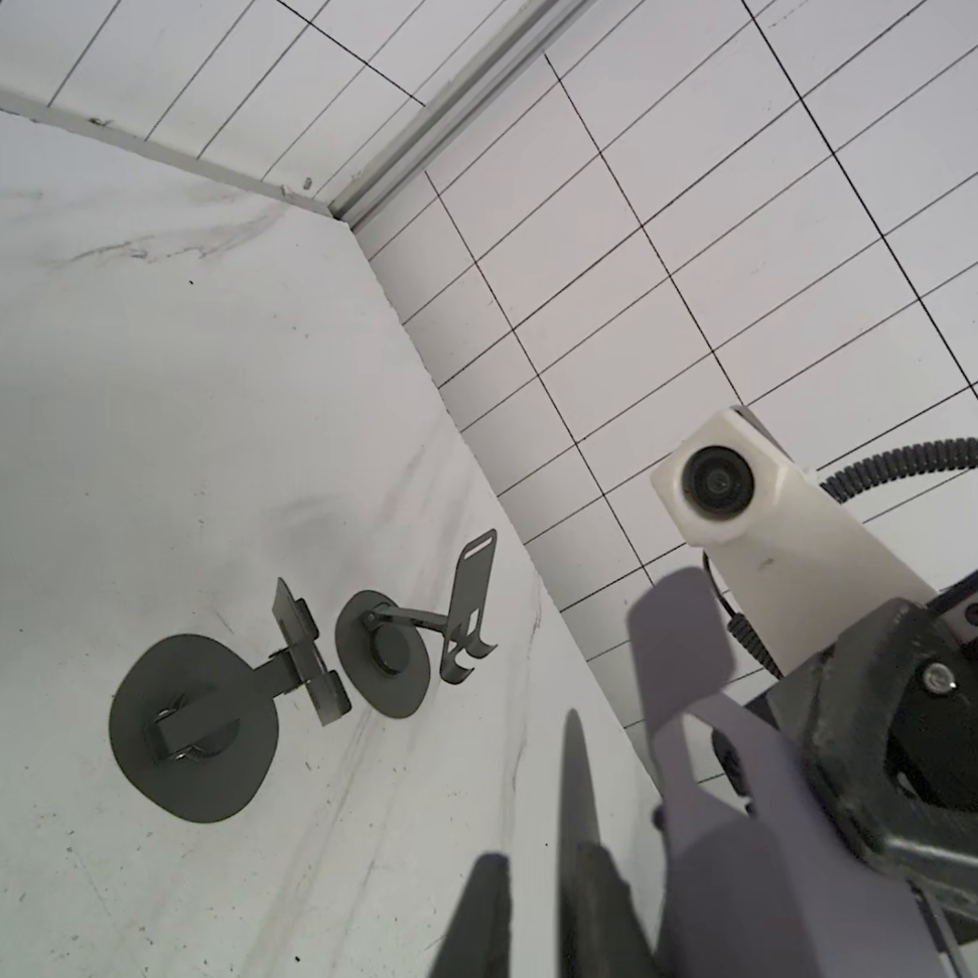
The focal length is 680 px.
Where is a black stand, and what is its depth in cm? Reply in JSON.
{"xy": [194, 720], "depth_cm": 30.6}
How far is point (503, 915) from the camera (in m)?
0.079
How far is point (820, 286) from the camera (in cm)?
61.7
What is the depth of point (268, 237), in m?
0.594
